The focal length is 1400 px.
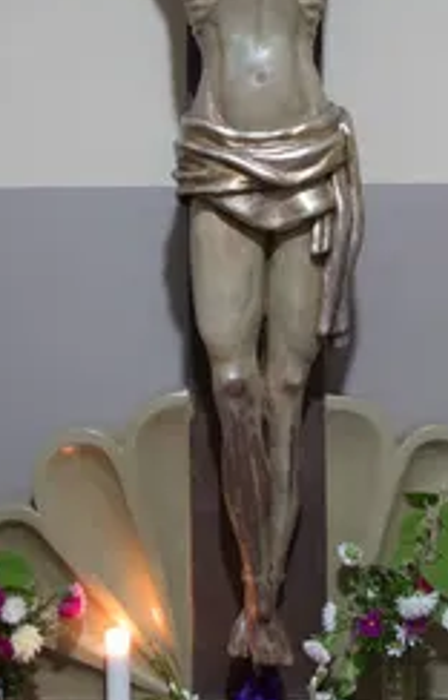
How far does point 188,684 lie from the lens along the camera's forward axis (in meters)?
2.35

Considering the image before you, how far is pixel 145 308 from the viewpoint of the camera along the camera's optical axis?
96.7 inches

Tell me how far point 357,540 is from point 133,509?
1.24ft

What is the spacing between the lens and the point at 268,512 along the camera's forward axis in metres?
2.25

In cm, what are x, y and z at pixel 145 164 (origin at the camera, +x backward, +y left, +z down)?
(-245, 14, -33)

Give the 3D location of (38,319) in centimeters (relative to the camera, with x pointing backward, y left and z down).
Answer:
(-246, 33, -5)

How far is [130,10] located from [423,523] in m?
1.02

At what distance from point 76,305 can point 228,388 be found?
39cm

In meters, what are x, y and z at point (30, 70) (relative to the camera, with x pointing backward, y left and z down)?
(-2.45, 0.34, -0.49)

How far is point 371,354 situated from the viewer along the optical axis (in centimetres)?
245

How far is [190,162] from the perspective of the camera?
2.20m

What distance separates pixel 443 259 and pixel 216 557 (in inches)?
25.5

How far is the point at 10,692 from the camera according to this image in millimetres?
2283

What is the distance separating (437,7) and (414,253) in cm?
44

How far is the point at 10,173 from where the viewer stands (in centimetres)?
245

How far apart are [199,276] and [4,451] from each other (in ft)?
1.70

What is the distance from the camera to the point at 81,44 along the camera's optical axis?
2.45 m

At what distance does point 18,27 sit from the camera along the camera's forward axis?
245 centimetres
